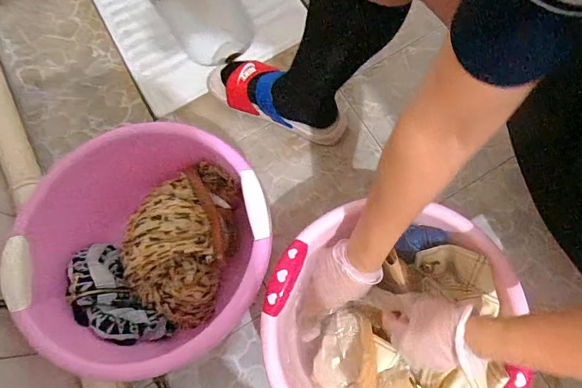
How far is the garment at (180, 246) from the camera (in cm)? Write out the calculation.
Edge pixels: (219, 165), (167, 321)
True span ≈ 25.3 cm
Apparent span = sqrt((219 - 167)^2 + (321 - 165)^2) = 164 px
Focal length ≈ 390 px
Distance from the camera = focal length * true span / apparent span = 390 * 25.3 / 164 = 60.2 cm
